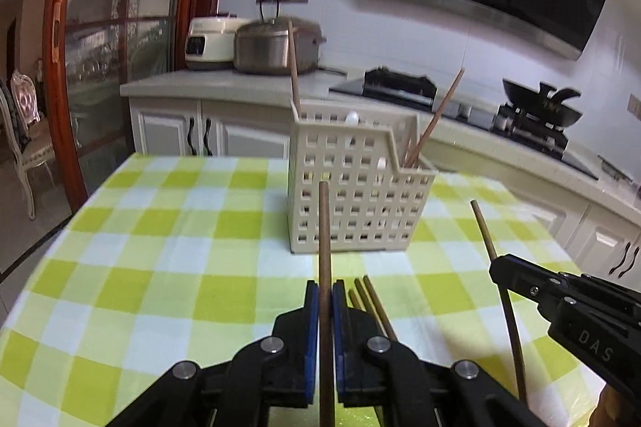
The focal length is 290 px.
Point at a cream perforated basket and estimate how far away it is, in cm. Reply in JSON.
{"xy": [376, 198], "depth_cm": 27.9}
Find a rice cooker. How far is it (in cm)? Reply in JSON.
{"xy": [210, 42], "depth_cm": 84.1}
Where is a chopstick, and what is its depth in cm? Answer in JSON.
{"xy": [415, 152], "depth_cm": 30.1}
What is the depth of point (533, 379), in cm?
19.0
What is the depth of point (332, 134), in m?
0.23
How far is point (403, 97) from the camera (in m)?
0.73
